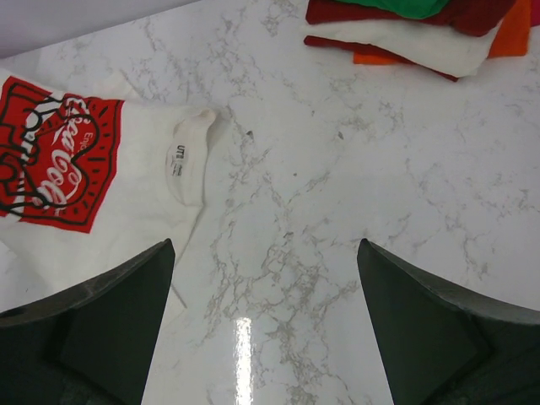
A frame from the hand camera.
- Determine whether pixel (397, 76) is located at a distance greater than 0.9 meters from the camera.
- no
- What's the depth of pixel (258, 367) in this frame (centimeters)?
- 37.0 centimeters
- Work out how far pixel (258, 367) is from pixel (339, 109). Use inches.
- 13.5 inches
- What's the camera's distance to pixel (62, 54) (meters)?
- 0.684 meters
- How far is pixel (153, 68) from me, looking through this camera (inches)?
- 23.2 inches
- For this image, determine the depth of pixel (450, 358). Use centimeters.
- 7.5 centimeters
